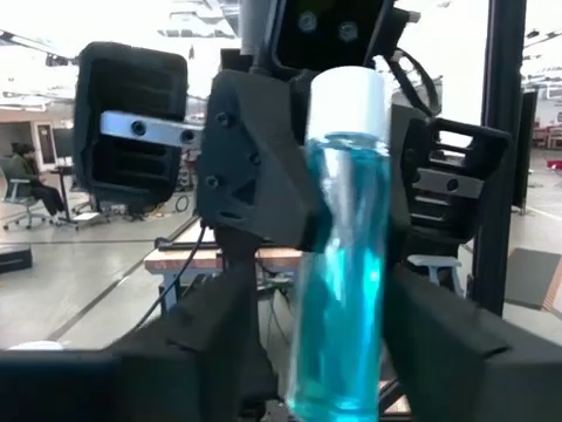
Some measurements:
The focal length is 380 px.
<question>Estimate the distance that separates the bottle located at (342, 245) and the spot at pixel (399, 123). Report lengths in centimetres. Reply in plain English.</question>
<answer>Straight line: 7.9 centimeters.</answer>
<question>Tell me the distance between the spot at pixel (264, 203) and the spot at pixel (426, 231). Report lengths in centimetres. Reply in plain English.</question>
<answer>Straight line: 10.8 centimeters.</answer>
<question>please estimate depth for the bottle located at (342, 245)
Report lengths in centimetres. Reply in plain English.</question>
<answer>9.2 centimeters.</answer>
